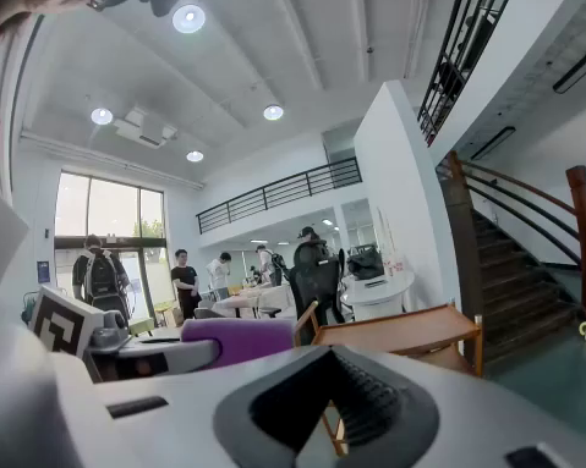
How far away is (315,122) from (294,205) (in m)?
2.379

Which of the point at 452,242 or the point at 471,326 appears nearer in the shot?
the point at 471,326

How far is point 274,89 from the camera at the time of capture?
164.95 inches

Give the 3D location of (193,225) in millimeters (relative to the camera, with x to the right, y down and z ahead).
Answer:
(-3205, -315, 5890)

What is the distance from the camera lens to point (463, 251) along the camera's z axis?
652 millimetres

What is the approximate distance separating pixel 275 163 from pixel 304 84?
2.205m

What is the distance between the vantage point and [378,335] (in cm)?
55.9

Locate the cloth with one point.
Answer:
[239,340]

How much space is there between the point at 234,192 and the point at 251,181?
65.1 centimetres

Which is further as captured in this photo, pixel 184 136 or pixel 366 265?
pixel 184 136

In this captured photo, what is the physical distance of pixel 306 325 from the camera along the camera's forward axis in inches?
43.57

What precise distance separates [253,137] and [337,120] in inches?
97.80

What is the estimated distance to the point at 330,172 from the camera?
184.62 inches

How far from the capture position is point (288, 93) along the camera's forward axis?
4330 mm

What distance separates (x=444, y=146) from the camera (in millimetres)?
2243

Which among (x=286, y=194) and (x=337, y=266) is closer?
(x=337, y=266)

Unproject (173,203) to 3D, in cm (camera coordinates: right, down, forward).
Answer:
(-360.3, -95.4, 532.0)

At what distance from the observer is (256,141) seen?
17.790 feet
